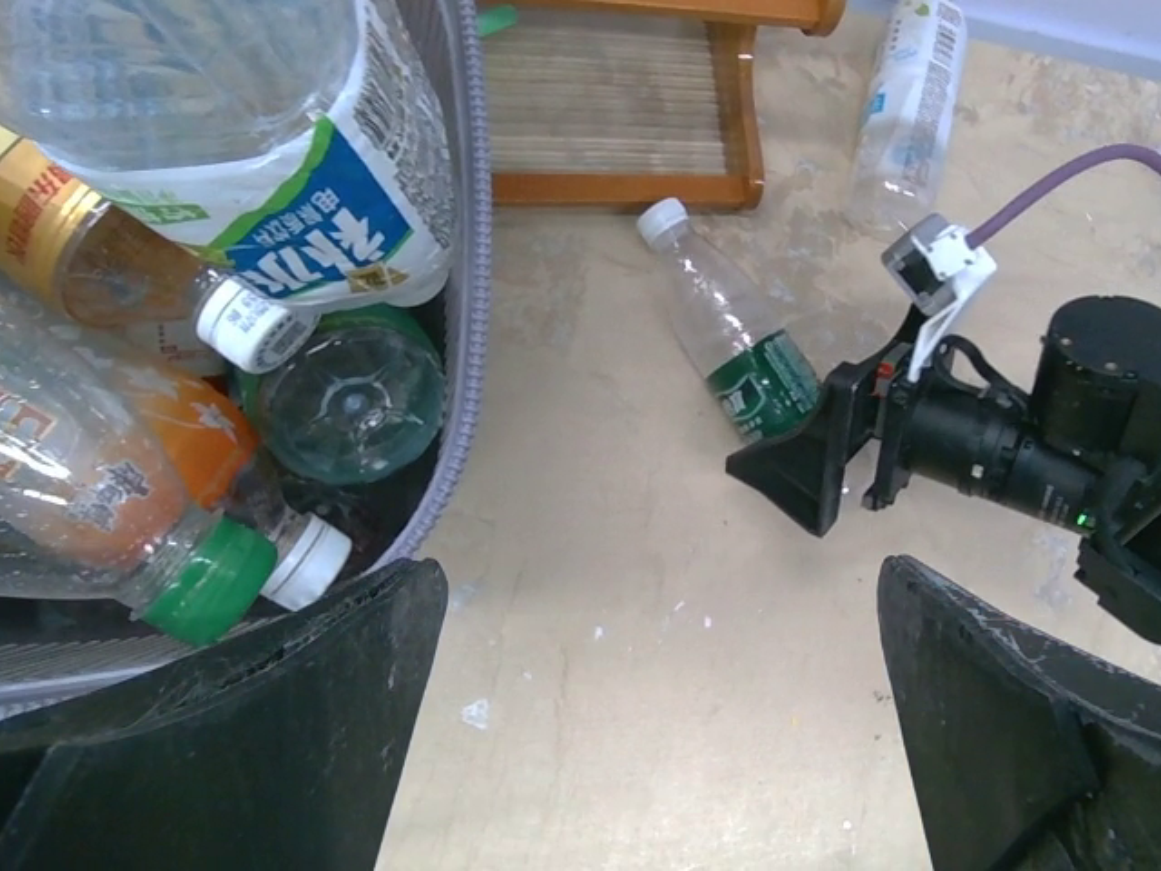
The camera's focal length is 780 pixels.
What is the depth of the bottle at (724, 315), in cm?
52.5
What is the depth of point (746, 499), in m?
0.527
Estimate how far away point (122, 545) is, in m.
0.190
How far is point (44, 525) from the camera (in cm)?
17.7
